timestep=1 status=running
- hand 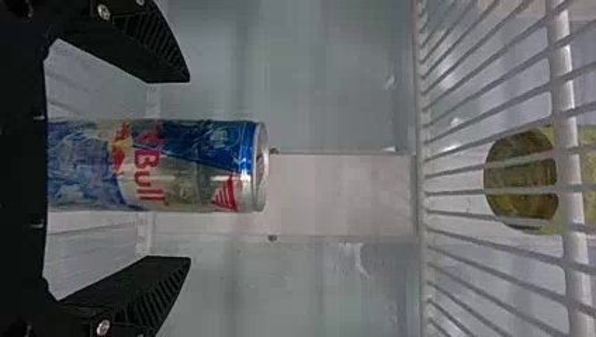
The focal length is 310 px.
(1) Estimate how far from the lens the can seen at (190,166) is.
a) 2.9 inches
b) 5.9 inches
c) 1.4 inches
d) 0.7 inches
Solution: b)
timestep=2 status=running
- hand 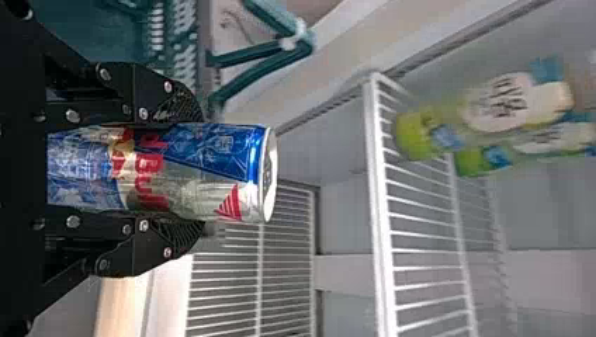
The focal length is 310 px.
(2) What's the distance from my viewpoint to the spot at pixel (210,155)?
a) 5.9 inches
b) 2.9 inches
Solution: a)
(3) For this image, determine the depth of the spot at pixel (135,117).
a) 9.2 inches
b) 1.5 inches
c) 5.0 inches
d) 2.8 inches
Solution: c)
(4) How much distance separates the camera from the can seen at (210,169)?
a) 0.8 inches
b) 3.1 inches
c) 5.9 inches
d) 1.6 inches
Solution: c)
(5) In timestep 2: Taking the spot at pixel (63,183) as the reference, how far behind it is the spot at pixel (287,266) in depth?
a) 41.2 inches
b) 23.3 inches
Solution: b)
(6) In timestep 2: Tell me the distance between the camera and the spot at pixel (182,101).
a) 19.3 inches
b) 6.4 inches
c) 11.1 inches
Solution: b)
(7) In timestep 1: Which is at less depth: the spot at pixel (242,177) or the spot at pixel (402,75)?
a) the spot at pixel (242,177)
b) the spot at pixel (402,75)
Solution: a)
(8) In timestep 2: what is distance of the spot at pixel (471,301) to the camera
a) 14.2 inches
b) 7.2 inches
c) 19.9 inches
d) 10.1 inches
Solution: a)
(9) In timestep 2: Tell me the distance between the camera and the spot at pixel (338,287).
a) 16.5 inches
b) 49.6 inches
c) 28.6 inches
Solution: c)
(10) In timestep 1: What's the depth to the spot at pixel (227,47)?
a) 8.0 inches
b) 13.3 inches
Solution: b)
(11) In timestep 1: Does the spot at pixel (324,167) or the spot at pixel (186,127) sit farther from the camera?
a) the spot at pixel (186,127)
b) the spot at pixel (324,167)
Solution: b)
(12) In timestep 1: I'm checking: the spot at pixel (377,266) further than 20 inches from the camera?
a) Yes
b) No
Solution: b)
